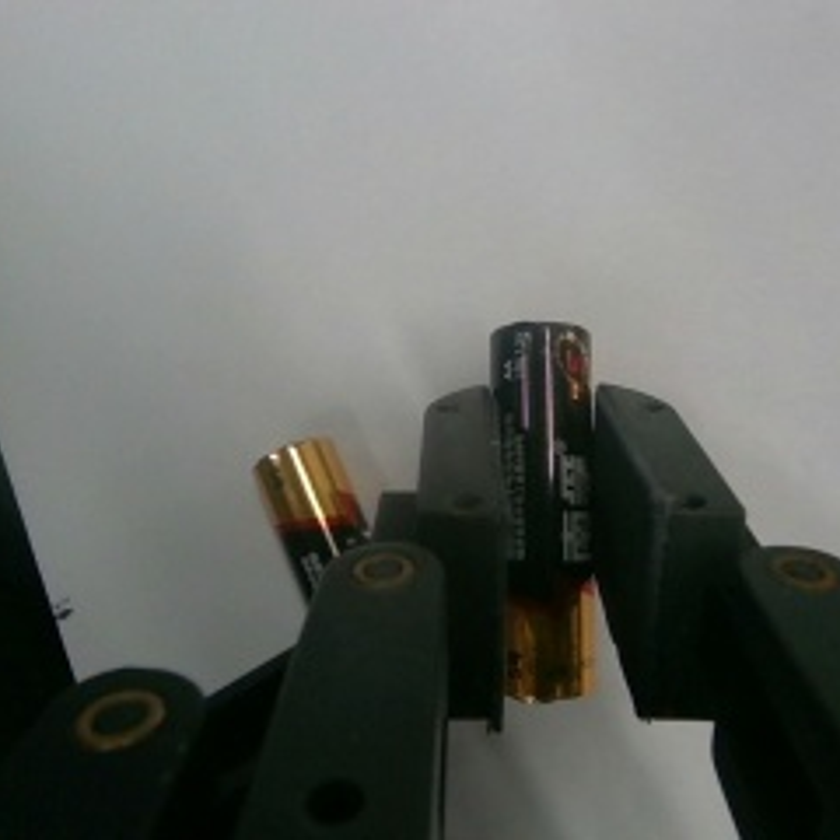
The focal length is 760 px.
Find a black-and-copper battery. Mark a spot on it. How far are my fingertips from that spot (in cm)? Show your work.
Where the fingertips would meet: pixel (531, 463), depth ~ 11.2 cm
Black-and-copper battery: pixel (306, 484), depth ~ 12.5 cm
Ahead = object depth - fingertip depth = 12.5 - 11.2 = 1.3 cm
Right of the fingertips ~ -3.6 cm
Down from the fingertips ~ 0.4 cm
Total distance = sqrt(ahead**2 + right**2 + down**2) = sqrt(1.3**2 + (-3.6)**2 + 0.4**2) = 3.8 cm
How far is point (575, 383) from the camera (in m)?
0.099
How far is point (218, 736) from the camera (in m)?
0.061
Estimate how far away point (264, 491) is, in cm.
12.7
